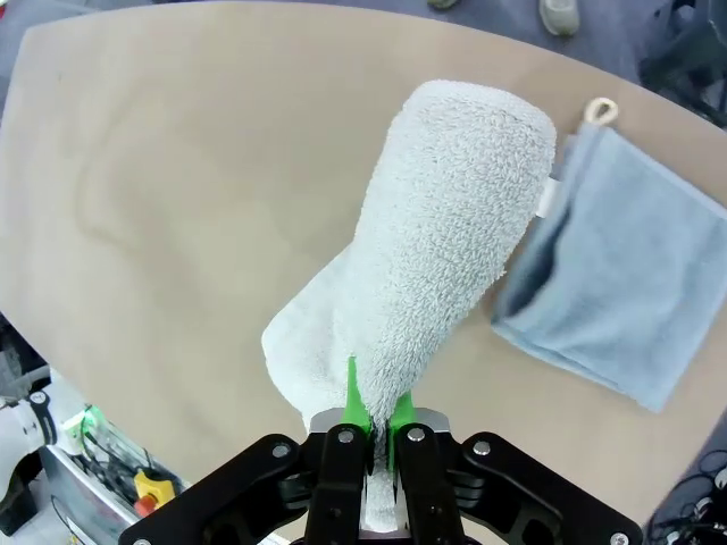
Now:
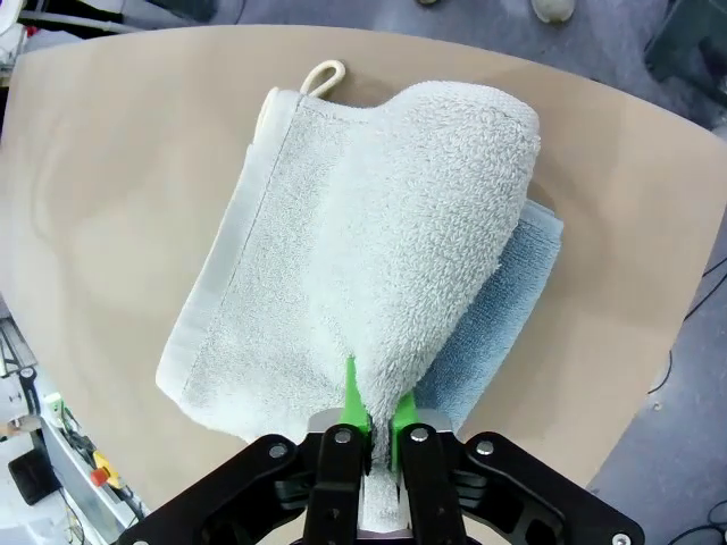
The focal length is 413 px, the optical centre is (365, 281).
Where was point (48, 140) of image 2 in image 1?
[114, 117]
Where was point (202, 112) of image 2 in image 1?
hidden
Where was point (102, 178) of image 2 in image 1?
[252, 162]
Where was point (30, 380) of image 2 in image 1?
[43, 407]
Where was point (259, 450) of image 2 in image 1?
on the gripper
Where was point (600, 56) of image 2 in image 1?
[601, 68]
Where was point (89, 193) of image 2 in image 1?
[219, 179]
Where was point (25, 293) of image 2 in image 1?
[54, 304]
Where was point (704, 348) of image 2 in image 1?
hidden
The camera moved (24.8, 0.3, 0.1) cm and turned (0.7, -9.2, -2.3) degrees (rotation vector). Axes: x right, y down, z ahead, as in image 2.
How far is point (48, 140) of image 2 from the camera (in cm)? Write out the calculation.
In image 1: (114, 117)
Lens distortion: too large to triangulate
Depth by eye: about 46.9 cm
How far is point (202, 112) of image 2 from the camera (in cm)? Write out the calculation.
In image 1: hidden, so can't triangulate
Depth by eye: about 29.2 cm
